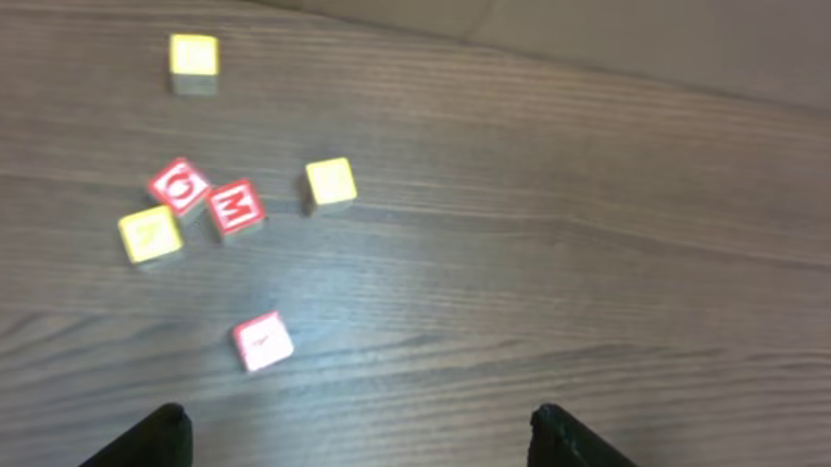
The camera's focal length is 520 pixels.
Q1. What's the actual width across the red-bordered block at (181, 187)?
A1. 30 mm

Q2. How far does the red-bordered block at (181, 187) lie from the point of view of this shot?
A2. 328 mm

